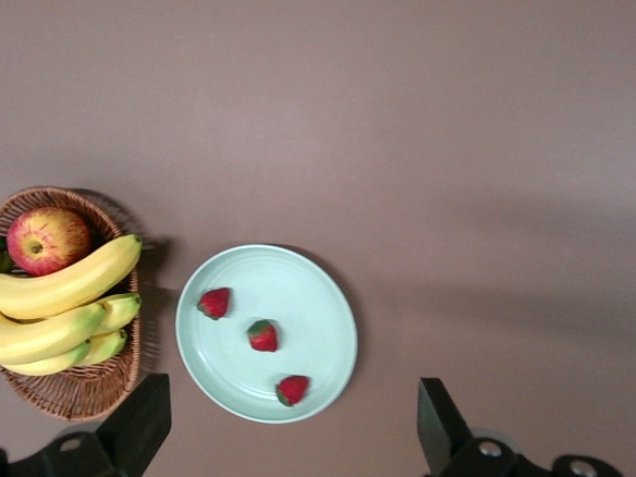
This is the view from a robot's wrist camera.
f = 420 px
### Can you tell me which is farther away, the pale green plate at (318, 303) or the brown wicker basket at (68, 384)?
The brown wicker basket

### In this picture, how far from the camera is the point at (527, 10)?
370 mm

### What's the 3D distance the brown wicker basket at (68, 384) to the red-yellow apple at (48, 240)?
209 mm

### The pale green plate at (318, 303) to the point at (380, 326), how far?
69 mm

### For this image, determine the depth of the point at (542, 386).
415 mm

